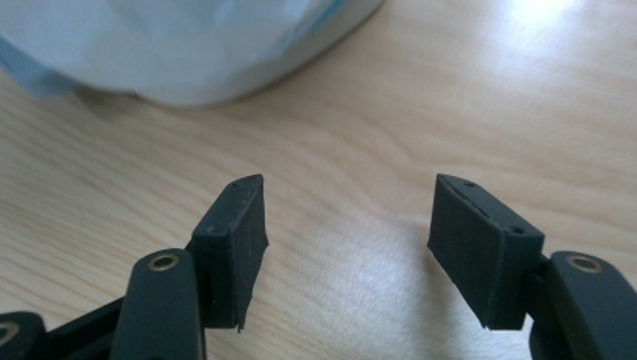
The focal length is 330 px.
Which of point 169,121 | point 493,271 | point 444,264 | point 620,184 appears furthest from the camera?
point 169,121

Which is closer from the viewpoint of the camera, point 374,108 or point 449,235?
point 449,235

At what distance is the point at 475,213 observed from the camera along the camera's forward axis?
7.3cm

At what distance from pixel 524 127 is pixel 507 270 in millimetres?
93

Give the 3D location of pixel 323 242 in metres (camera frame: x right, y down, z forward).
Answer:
(0.002, 0.022, 0.116)

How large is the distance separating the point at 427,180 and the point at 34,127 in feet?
0.589

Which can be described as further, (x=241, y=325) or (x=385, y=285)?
(x=385, y=285)

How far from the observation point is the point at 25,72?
12.8 cm

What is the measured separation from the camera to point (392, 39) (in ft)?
0.562

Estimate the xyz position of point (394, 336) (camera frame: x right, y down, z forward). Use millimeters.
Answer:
(23, 47, 99)

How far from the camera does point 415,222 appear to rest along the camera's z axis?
0.118 metres

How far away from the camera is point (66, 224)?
127mm

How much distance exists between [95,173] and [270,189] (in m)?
0.076

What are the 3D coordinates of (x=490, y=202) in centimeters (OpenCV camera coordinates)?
(4.0, 0.5, 7.6)

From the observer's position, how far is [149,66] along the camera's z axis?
107 millimetres

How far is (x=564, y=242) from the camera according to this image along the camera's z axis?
0.362 feet

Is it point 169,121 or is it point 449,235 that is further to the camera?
point 169,121

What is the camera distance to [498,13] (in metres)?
0.177

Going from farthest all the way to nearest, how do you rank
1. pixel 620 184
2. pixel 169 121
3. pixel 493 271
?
1. pixel 169 121
2. pixel 620 184
3. pixel 493 271

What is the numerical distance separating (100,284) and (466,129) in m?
0.150

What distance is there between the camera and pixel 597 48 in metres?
0.157

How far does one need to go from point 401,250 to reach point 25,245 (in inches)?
5.43
